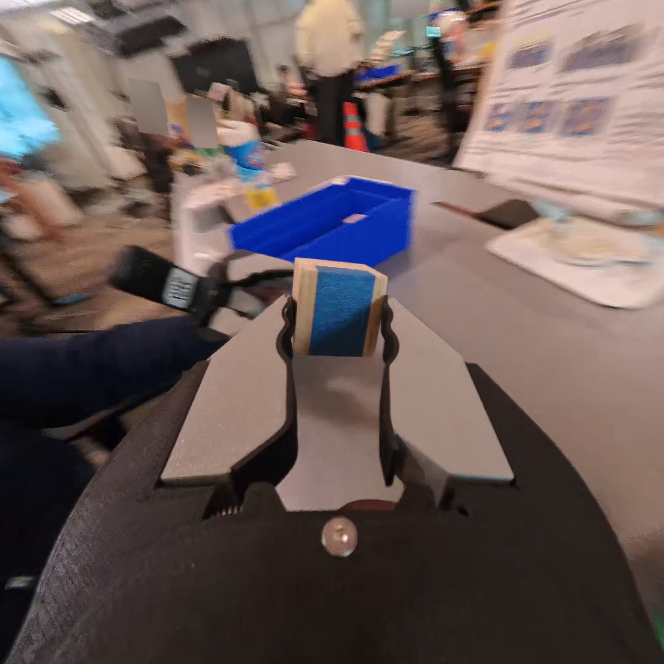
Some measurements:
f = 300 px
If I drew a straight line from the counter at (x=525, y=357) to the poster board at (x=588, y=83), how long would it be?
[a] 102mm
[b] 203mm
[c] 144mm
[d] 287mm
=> d
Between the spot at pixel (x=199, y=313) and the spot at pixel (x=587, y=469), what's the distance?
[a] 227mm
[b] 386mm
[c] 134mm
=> b
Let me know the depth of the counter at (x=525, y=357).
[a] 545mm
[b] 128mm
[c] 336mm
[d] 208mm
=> c
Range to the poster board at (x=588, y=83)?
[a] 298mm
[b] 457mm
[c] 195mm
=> a
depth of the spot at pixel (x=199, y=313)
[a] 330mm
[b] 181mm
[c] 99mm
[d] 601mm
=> a
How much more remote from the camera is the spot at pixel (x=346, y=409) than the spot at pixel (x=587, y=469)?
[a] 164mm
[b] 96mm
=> b
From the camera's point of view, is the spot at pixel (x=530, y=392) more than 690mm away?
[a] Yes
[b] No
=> b
